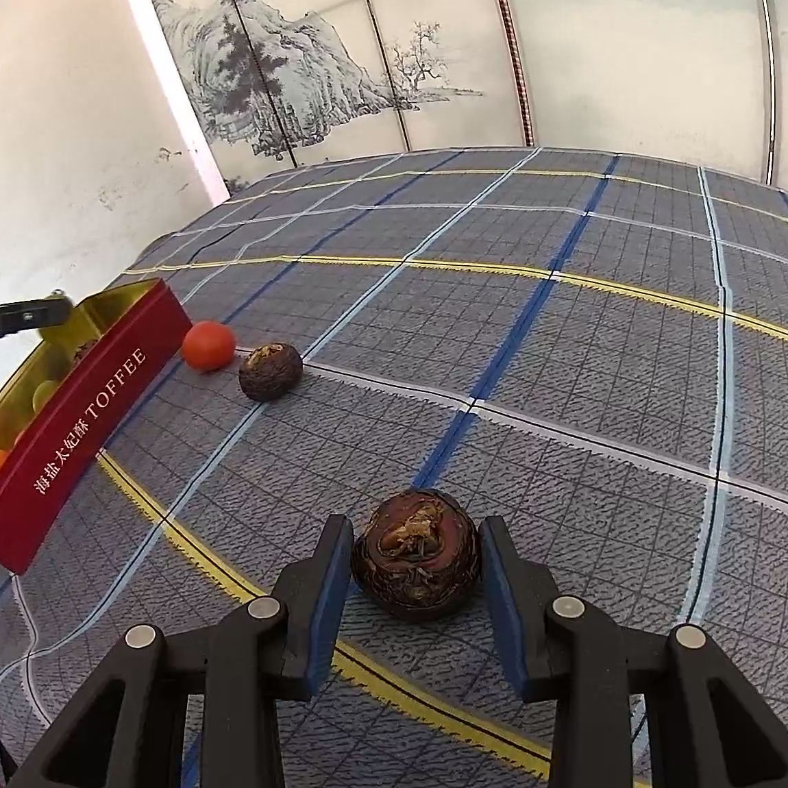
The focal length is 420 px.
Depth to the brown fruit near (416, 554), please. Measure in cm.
About 10.7 cm.
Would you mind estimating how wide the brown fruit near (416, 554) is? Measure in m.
About 0.035 m.
